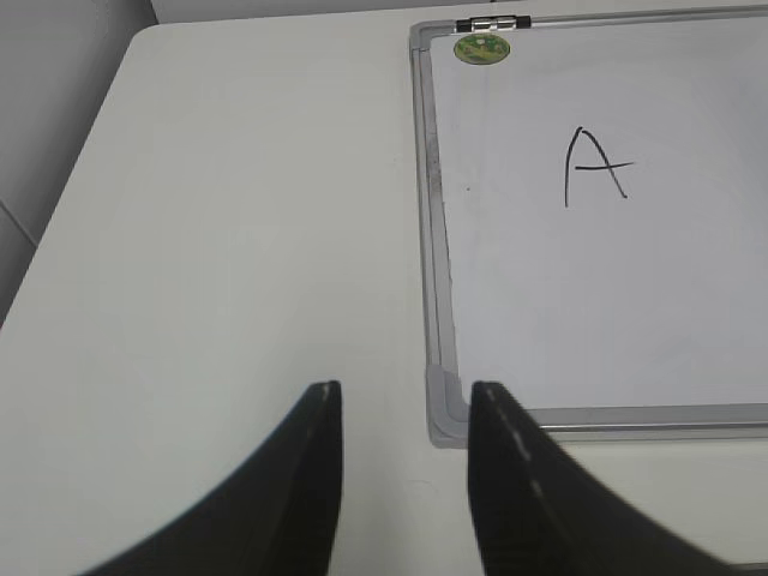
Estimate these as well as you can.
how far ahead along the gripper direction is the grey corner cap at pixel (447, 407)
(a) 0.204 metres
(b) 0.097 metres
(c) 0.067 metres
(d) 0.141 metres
(a) 0.204 metres
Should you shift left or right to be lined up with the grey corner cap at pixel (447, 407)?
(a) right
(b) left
(a) right
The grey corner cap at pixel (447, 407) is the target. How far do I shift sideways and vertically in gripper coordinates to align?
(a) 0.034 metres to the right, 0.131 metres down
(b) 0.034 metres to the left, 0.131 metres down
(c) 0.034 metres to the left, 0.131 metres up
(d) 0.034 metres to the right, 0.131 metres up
(a) 0.034 metres to the right, 0.131 metres down
